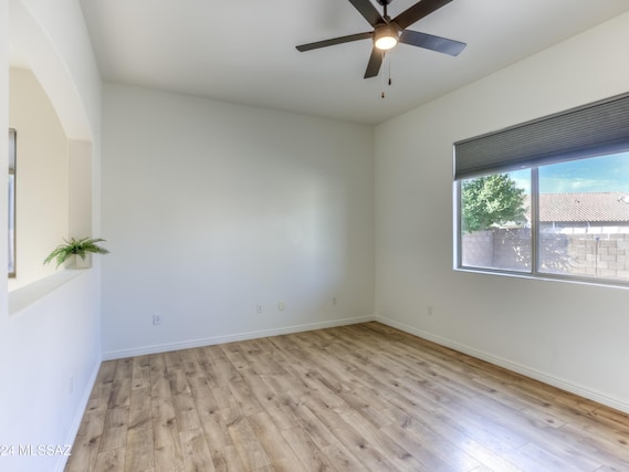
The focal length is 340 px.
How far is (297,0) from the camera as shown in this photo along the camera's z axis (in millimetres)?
2396

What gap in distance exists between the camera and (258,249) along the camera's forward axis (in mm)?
4417

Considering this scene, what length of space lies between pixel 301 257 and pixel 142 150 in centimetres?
229

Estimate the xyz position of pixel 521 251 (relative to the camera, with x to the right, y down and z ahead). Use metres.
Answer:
(2.07, 0.15, 3.30)

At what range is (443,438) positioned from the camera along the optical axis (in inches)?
87.2

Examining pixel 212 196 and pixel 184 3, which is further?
pixel 212 196

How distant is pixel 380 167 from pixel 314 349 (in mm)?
2782

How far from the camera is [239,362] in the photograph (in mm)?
3597

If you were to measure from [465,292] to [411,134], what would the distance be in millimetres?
2148

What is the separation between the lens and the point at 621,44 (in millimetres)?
2459

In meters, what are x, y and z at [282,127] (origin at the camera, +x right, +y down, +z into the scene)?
(-0.42, -1.45, 4.56)

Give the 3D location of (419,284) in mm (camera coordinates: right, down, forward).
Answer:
(1369, 631, 4348)

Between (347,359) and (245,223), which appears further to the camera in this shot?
(245,223)

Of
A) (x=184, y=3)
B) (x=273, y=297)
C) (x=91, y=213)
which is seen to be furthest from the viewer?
(x=273, y=297)

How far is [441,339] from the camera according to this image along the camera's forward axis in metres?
4.00

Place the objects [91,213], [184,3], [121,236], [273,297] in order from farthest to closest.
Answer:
[273,297] > [121,236] > [91,213] > [184,3]

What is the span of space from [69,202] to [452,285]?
3.92 m

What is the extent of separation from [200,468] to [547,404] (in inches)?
101

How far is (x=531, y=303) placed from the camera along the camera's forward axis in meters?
3.07

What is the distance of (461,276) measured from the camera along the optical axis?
377 cm

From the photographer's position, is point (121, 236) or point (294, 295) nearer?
point (121, 236)

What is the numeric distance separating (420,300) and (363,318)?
1.09 m

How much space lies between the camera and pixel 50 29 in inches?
71.7
